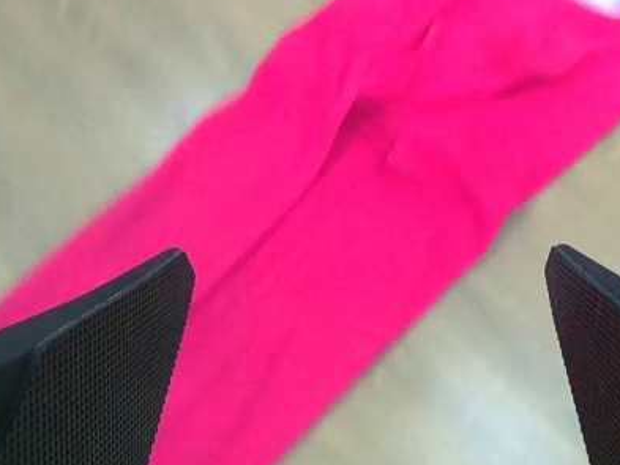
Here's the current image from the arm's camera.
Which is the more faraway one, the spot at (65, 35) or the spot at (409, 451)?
the spot at (65, 35)
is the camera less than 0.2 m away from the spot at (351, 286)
no
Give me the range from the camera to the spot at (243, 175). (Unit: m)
around 0.491 m
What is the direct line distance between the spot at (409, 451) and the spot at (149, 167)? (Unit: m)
around 0.291 m
